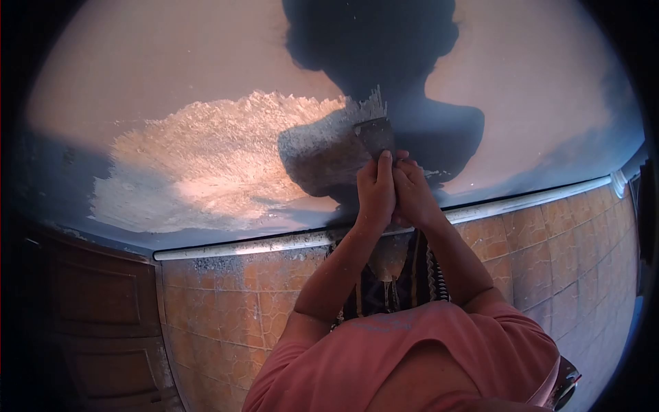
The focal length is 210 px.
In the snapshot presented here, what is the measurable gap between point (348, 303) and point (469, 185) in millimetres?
539

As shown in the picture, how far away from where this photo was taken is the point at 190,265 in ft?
3.39

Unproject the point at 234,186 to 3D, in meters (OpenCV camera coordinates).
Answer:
(-0.229, -0.061, 0.458)

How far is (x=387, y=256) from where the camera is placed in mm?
817

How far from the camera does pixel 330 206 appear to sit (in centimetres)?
65.8

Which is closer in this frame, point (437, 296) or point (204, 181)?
point (204, 181)

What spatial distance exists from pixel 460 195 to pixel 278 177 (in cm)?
59.4

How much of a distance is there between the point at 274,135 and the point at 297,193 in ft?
0.77

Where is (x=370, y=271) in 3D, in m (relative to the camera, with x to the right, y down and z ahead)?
(0.121, 0.186, 0.646)

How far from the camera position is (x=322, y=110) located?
28.0cm

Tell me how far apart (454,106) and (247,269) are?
1.02m

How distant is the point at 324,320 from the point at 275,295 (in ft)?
2.06

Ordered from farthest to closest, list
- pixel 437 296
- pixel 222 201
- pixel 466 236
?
1. pixel 466 236
2. pixel 222 201
3. pixel 437 296

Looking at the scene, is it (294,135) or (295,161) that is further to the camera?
(295,161)

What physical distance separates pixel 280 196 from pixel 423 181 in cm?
37.8

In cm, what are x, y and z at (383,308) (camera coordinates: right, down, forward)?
(14.5, 26.9, 53.6)

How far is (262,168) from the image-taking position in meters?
0.41

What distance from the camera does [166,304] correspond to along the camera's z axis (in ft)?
3.16

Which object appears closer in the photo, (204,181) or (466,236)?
(204,181)

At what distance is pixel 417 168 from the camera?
0.30 m

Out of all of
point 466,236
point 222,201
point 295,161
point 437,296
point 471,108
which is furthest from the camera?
point 466,236

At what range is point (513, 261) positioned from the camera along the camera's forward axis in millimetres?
658

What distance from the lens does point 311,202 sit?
0.61m
